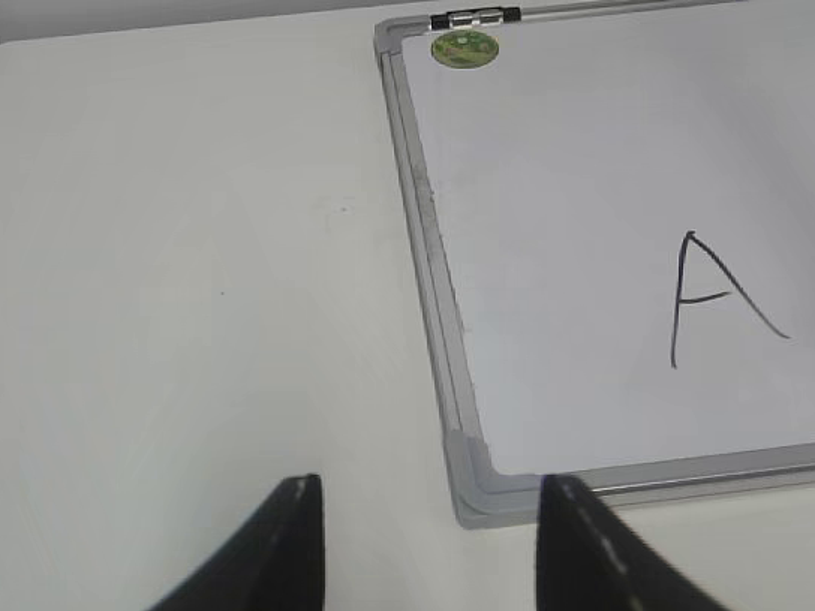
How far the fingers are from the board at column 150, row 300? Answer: The board at column 150, row 300 sits 14.8 in from the gripper's fingertips.
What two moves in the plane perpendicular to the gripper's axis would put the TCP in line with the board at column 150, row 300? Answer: In the gripper's own frame, pointing the fingers straight at the board at column 150, row 300 calls for a shift of 6.3 in left and 2.7 in down.
